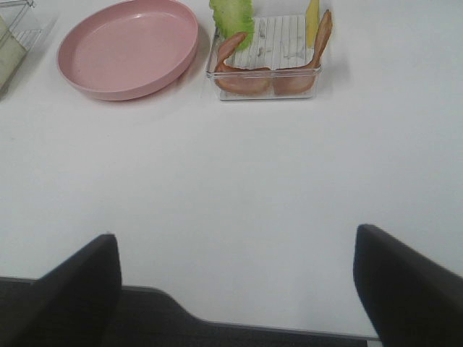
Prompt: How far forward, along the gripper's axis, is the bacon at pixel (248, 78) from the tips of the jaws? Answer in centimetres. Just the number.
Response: 32.0

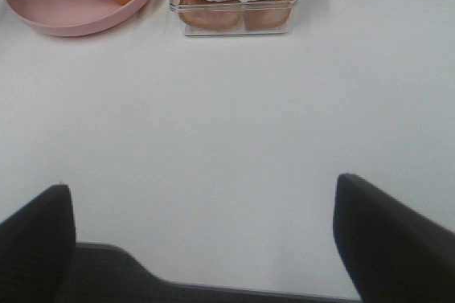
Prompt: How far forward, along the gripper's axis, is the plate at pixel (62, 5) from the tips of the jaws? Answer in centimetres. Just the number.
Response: 41.9

